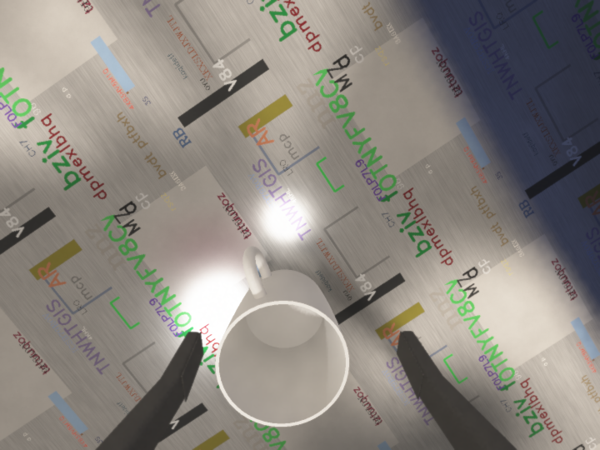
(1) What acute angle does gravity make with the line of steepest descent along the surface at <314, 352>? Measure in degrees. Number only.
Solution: 4
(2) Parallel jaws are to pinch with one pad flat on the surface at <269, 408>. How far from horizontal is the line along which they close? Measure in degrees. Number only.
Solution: 1
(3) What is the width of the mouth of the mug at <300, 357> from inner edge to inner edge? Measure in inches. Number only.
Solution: 3.6
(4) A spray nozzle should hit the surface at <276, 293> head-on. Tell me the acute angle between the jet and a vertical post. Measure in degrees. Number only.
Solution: 89
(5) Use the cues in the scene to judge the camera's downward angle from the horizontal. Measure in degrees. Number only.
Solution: 83
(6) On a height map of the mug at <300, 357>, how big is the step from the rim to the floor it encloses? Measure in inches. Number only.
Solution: 3.9
